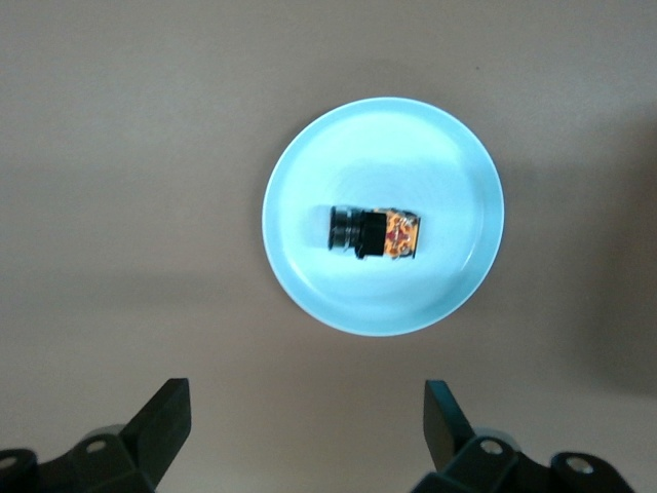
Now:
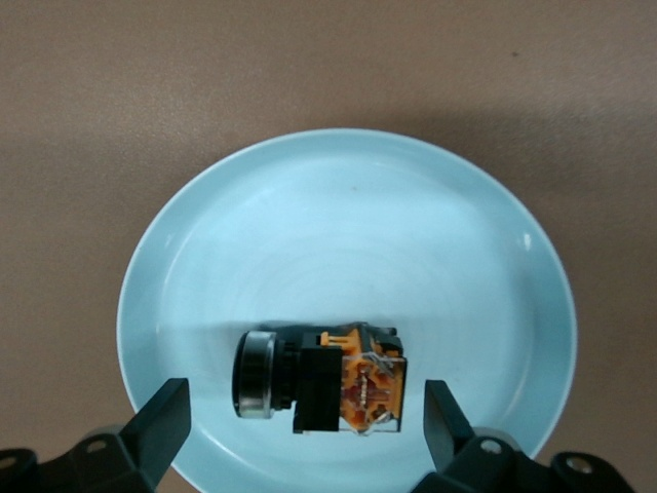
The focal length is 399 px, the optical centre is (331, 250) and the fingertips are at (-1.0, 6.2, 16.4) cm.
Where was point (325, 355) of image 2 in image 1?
[378, 215]
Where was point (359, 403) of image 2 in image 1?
[394, 241]
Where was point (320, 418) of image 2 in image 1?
[375, 247]
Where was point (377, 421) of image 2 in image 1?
[403, 252]
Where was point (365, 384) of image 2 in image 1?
[398, 231]
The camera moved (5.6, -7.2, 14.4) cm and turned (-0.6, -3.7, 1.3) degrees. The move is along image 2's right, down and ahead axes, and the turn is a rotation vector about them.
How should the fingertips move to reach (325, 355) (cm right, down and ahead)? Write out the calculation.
Match in image 1: (378, 215)
Lens distortion: small
With the camera's turn undone = (378, 215) rotated by (0.6, 3.7, -1.3) degrees = (404, 209)
Shift in y = 209 - 355 = -146 px
Pixels from centre = 209 - 250 = -41 px
Depth = (focal length * move down - pixels from centre * move ahead) / shift = (399 * (-7.2) - (-41) * 14.4) / (-146) = (-2872.8 - (-590.4)) / (-146) = -2282.4 / (-146) = 15.6 cm
Right of the camera = (x - centre x) * depth / focal length = (325 - 331) * 15.6 / 399 = -0.2 cm
Down from the camera = (y - centre y) * depth / focal length = (355 - 250) * 15.6 / 399 = 4.1 cm
Offset = (right, down, depth) - fingertips = (-0.2, 4.1, 15.6) - (-1.0, 6.2, 16.4) = (0.8, -2.1, -0.8) cm
Would the fingertips close on that exact spot? no
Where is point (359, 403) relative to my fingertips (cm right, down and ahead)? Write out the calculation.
Match in image 1: (394, 241)
Lens distortion: small
With the camera's turn undone = (394, 241) rotated by (0.6, 3.7, -1.3) degrees = (420, 235)
Shift in y = 235 - 403 = -168 px
Pixels from centre = 235 - 250 = -15 px
Depth = (focal length * move down - pixels from centre * move ahead) / shift = (399 * (-7.2) - (-15) * 14.4) / (-168) = (-2872.8 - (-216)) / (-168) = -2656.8 / (-168) = 15.8 cm
Right of the camera = (x - centre x) * depth / focal length = (359 - 331) * 15.8 / 399 = 1.1 cm
Down from the camera = (y - centre y) * depth / focal length = (403 - 250) * 15.8 / 399 = 6.1 cm
Offset = (right, down, depth) - fingertips = (1.1, 6.1, 15.8) - (-1.0, 6.2, 16.4) = (2.1, -0.1, -0.6) cm
Would the fingertips close on that exact spot? maybe
